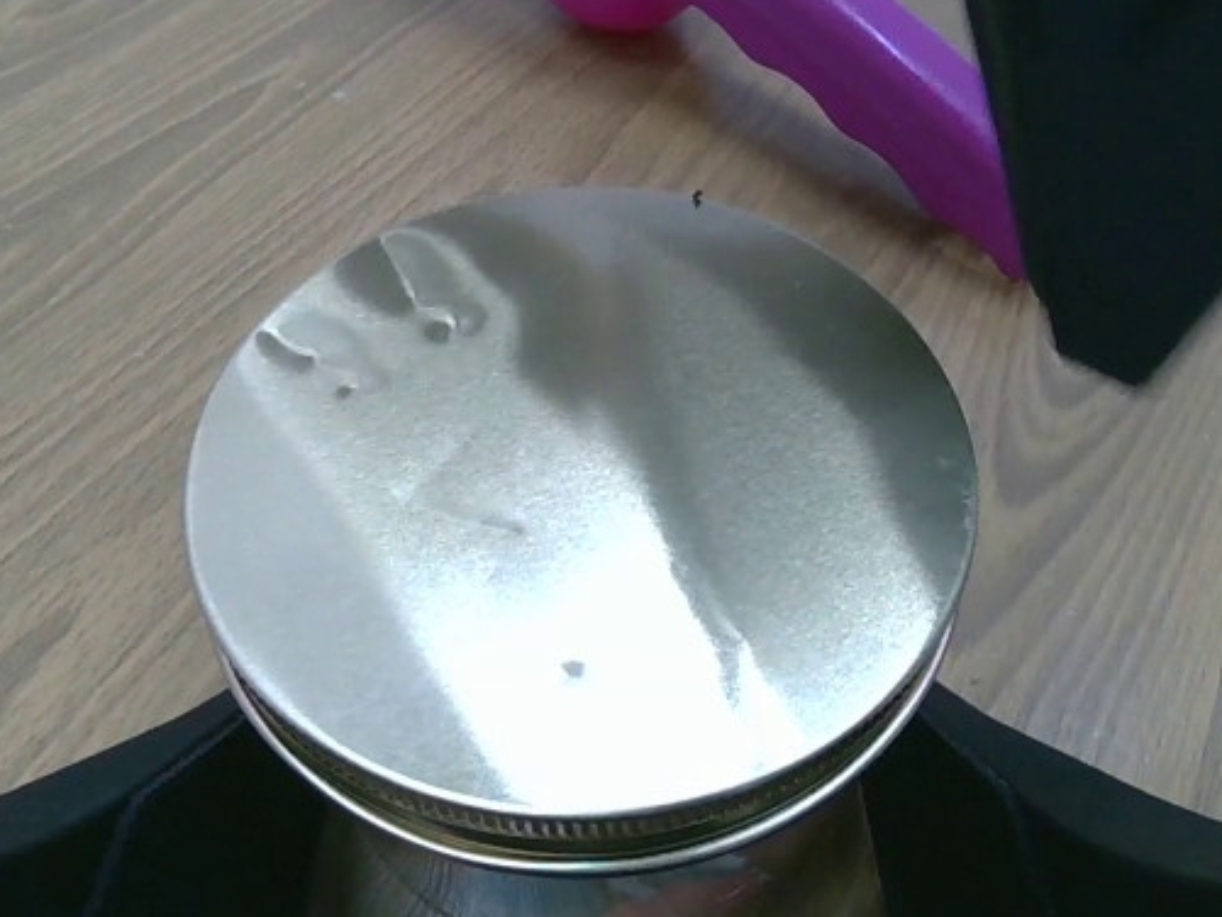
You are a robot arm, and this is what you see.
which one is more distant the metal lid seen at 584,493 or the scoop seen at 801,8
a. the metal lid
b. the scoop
b
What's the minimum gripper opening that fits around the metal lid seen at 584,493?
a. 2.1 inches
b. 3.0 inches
b
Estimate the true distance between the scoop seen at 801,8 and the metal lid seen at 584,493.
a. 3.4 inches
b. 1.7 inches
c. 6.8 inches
c
